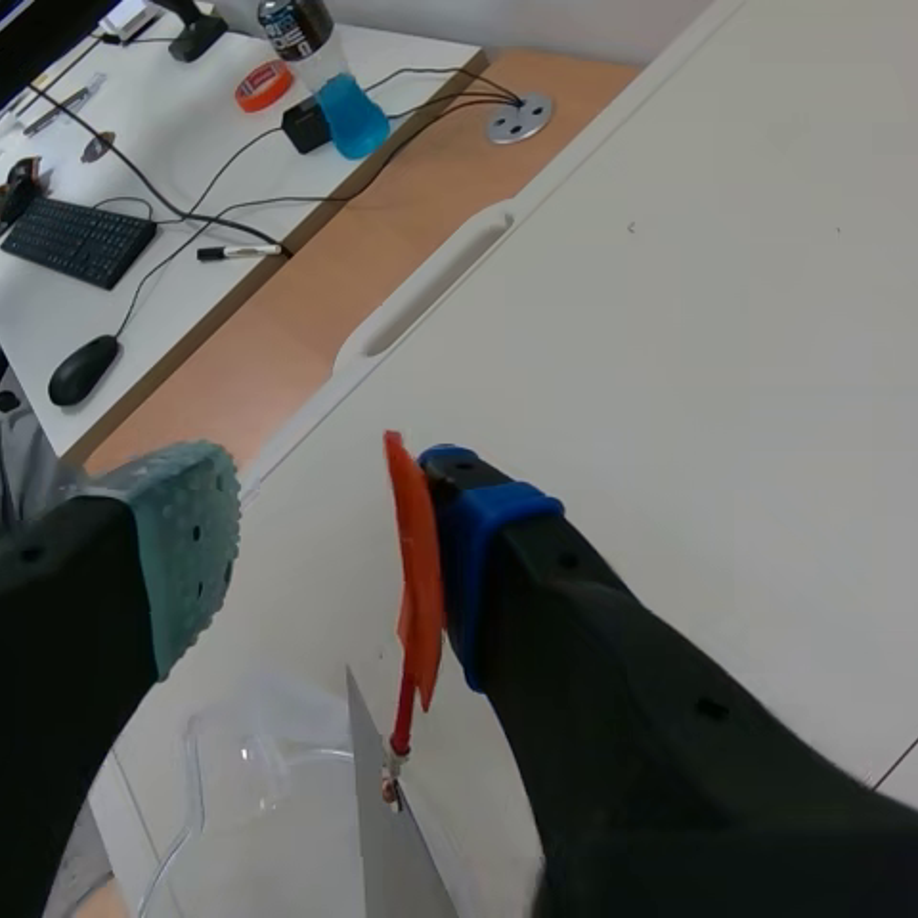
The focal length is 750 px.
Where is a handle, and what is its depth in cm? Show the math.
Location: (486, 228)
Opposite edges: (342, 370), (510, 203)
Size in pixels = √((510 − 342)² + (370 − 203)²) = 237 px
Actual size ≈ 12.3 cm
Depth = focal length × actual size ÷ size in pixels = 750 × 12.3 ÷ 237 = 38.9 cm
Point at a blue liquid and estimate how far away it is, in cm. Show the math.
Location: (358, 123)
Opposite edges: (328, 83), (373, 150)
Size in pixels = √((373 − 328)² + (150 − 83)²) = 81 px
Actual size ≈ 8.6 cm
Depth = focal length × actual size ÷ size in pixels = 750 × 8.6 ÷ 81 = 79.6 cm
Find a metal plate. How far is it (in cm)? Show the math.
Location: (517, 123)
Opposite edges: (486, 134), (553, 105)
Size in pixels = √((553 − 486)² + (134 − 105)²) = 73 px
Actual size ≈ 7.4 cm
Depth = focal length × actual size ÷ size in pixels = 750 × 7.4 ÷ 73 = 76.0 cm
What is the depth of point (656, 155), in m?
0.359
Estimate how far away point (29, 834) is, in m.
0.073
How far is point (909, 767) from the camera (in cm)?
20.1
